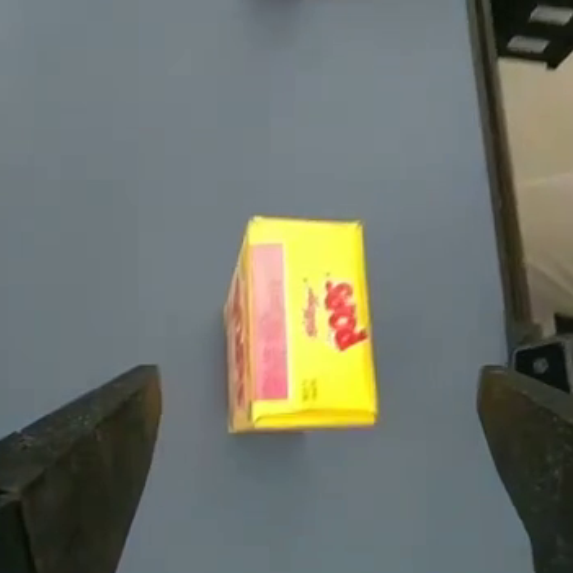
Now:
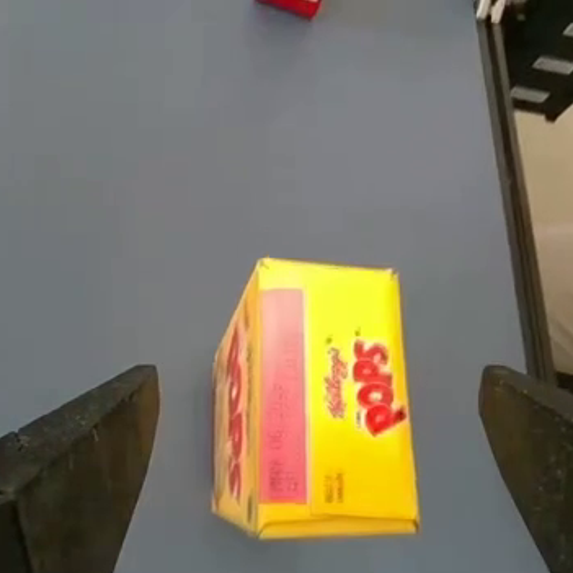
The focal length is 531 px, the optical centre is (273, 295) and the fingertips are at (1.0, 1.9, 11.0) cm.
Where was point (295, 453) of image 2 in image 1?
[279, 365]
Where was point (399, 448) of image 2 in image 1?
[361, 359]
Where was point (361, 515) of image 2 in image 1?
[330, 408]
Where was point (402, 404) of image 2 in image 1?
[364, 327]
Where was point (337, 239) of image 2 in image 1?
[329, 196]
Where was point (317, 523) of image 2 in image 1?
[297, 415]
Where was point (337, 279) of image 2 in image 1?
[311, 233]
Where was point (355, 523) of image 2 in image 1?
[326, 415]
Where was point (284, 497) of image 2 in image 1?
[272, 397]
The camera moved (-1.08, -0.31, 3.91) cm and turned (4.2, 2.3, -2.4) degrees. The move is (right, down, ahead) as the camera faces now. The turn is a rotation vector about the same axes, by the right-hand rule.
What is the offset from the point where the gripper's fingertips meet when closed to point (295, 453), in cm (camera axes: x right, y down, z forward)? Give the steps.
Same point in image 1: (279, 365)
Lens distortion: small
Corrected for the turn = (279, 365) rotated by (-4.2, -2.3, 2.4) degrees = (254, 405)
Disparity in y = 405 − 453 = -48 px
Pixels from centre = 405 − 295 = 110 px
Depth = (focal length × move down − pixels from centre × move ahead) ÷ disparity = (531 × (-0.31) − 110 × 3.91) ÷ (-48) = (-164.61 − 430.1) ÷ (-48) = -594.71 ÷ (-48) = 12.4 cm
Right of the camera = (x − centre x) × depth ÷ focal length = (295 − 273) × 12.4 ÷ 531 = 0.5 cm
Down from the camera = (y − centre y) × depth ÷ focal length = (453 − 295) × 12.4 ÷ 531 = 3.7 cm
Offset = (right, down, depth) − fingertips = (0.5, 3.7, 12.4) − (1.0, 1.9, 11.0) = (-0.5, 1.8, 1.4) cm
Between the fingers? no
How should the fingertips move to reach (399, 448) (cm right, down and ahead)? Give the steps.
Same point in image 1: (361, 359)
Lens distortion: small
Corrected for the turn = (361, 359) rotated by (-4.2, -2.3, 2.4) degrees = (337, 402)
Disparity in x = 337 − 399 = -62 px
Pixels from centre = 337 − 273 = 64 px
Depth = (focal length × move right − pixels from centre × move ahead) ÷ disparity = (531 × (-1.08) − 64 × 3.91) ÷ (-62) = (-573.48 − 250.24) ÷ (-62) = -823.72 ÷ (-62) = 13.3 cm
Right of the camera = (x − centre x) × depth ÷ focal length = (399 − 273) × 13.3 ÷ 531 = 3.2 cm
Down from the camera = (y − centre y) × depth ÷ focal length = (448 − 295) × 13.3 ÷ 531 = 3.8 cm
Offset = (right, down, depth) − fingertips = (3.2, 3.8, 13.3) − (1.0, 1.9, 11.0) = (2.2, 1.9, 2.3) cm
Between the fingers? no
